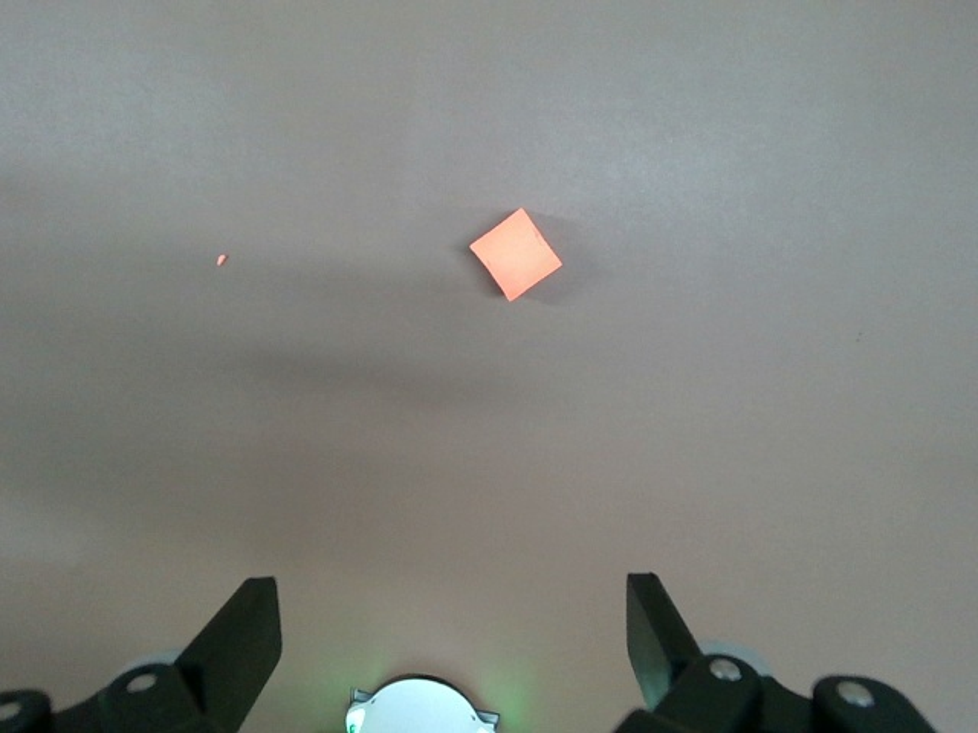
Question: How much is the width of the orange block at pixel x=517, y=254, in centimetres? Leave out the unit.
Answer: 6.4

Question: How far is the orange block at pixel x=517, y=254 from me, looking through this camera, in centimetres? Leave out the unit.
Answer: 55.8

